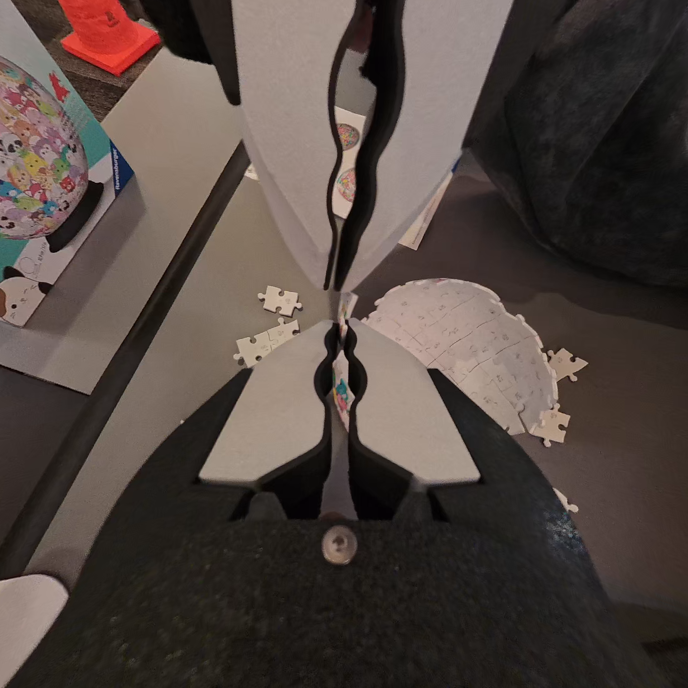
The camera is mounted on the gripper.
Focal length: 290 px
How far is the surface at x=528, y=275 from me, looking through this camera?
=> 11.9 in, roughly.
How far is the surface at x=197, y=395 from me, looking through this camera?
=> 9.8 in, roughly.
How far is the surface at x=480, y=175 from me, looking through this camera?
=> 13.4 in, roughly.
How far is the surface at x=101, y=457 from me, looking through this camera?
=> 9.0 in, roughly.
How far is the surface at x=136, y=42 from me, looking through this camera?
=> 49.9 in, roughly.
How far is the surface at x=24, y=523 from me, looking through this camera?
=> 8.4 in, roughly.
